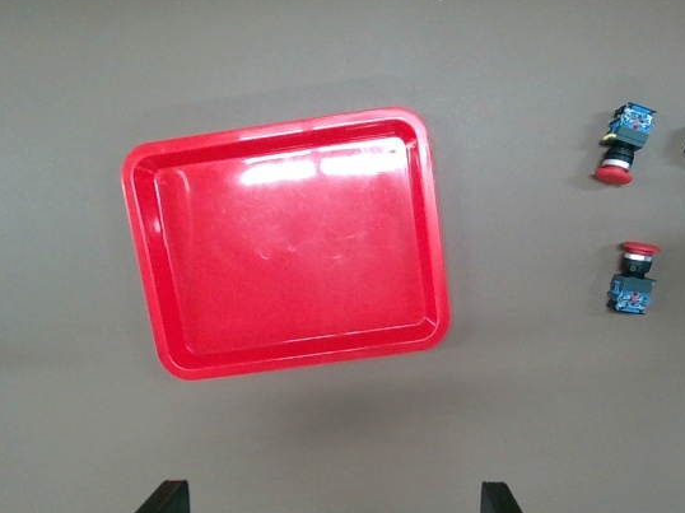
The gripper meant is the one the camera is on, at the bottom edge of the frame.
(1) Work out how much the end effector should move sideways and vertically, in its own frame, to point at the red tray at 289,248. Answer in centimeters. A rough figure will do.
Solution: Left by 8 cm / up by 9 cm.
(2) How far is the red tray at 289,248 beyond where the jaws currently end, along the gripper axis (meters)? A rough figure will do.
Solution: 0.40 m.
